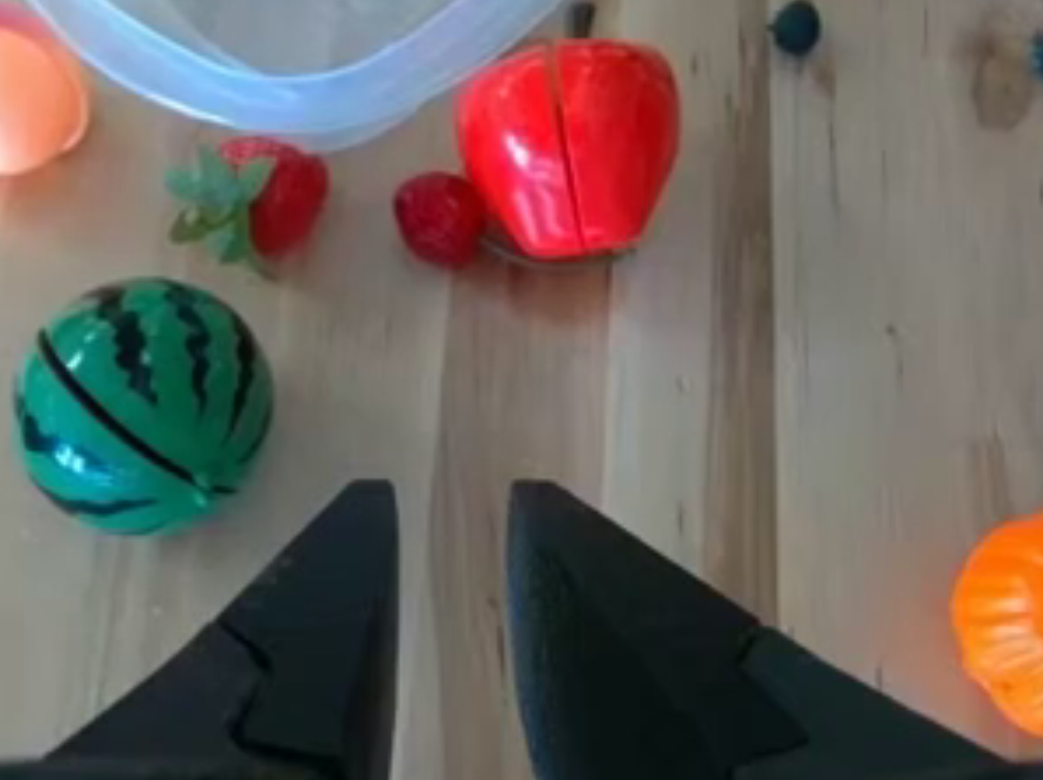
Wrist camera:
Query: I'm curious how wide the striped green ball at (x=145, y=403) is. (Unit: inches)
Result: 2.3
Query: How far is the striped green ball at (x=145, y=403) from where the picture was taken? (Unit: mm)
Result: 250
